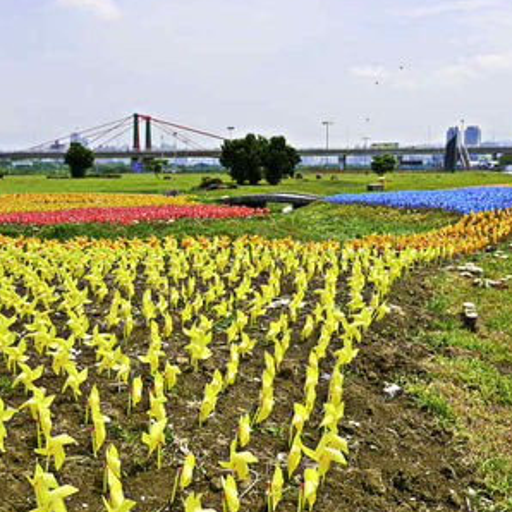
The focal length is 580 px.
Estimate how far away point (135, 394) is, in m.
3.754
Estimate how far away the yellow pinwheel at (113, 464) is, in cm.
281.8
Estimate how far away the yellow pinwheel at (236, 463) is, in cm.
305.3
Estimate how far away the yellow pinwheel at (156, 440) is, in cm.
324.0
